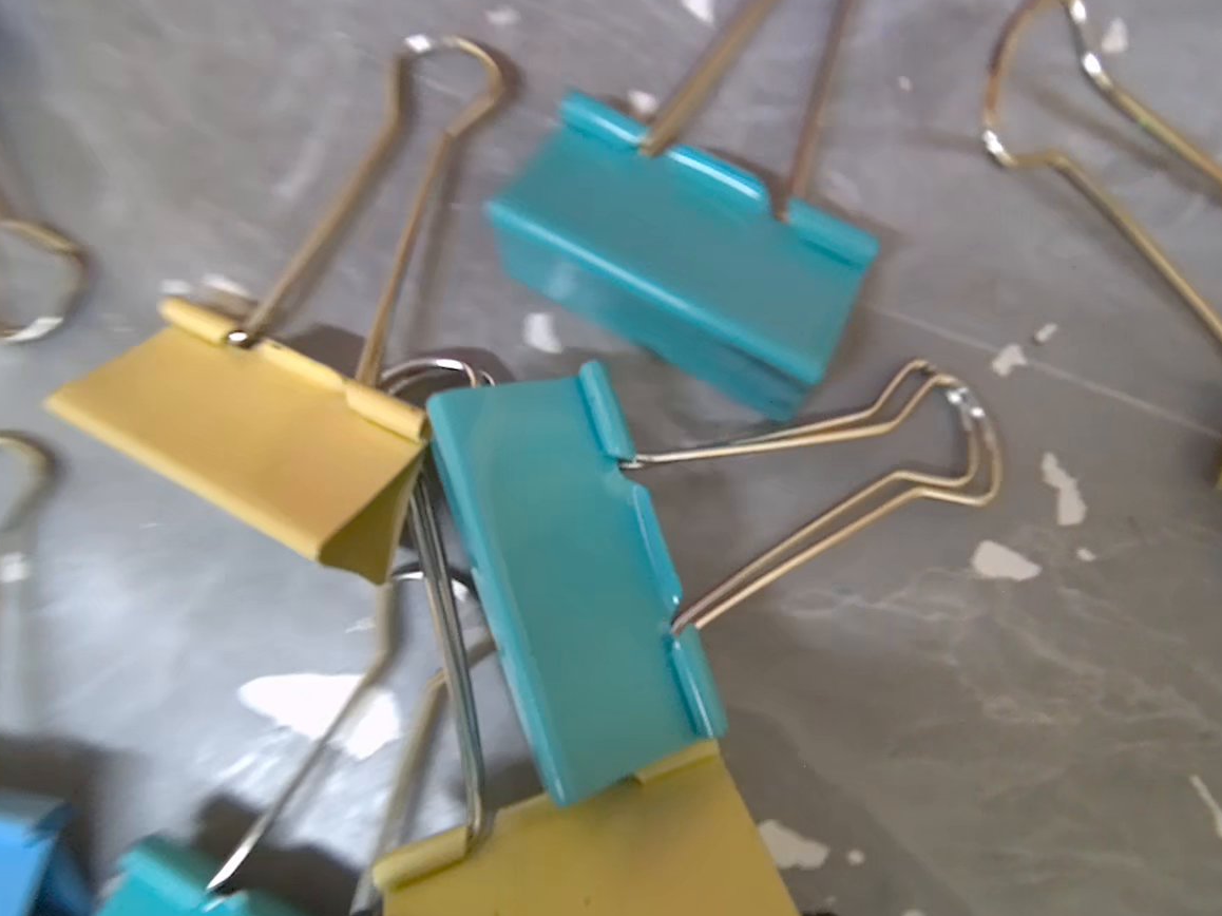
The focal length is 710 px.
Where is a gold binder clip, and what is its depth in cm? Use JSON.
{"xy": [277, 437], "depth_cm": 10.4}
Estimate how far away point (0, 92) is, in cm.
12.4
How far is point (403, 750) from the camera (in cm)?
11.8
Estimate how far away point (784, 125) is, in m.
0.11
